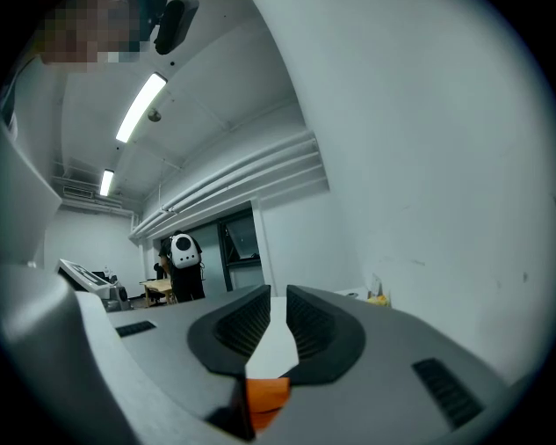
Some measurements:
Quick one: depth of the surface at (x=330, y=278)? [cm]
Depth: 130.9 cm.

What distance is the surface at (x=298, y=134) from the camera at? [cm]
Somewhere near 102.3 cm.

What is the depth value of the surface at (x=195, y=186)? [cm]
Maybe 138.3 cm.

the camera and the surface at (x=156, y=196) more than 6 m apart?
no

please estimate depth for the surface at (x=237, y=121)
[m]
It's about 1.864 m away.

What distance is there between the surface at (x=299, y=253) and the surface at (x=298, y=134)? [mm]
That's roughly 1189 mm.

